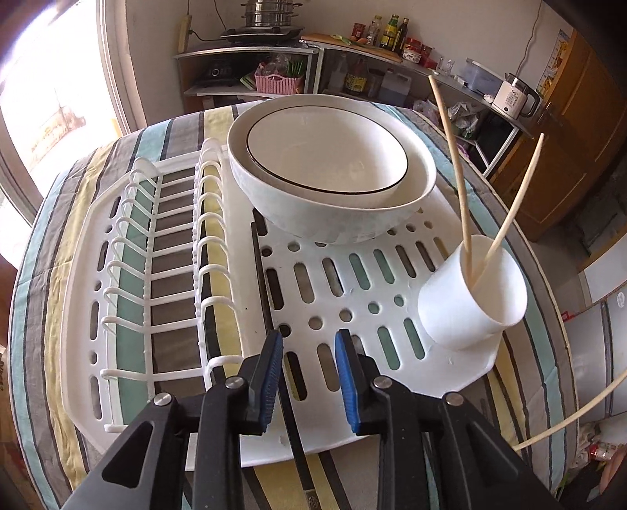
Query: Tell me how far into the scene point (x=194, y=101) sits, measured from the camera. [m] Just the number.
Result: 1.032
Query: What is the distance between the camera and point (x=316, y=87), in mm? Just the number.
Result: 876
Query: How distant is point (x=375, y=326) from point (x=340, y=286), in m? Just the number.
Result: 0.040
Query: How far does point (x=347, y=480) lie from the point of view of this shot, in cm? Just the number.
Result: 11.9
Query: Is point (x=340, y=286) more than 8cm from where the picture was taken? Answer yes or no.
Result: Yes
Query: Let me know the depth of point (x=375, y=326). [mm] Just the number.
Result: 168
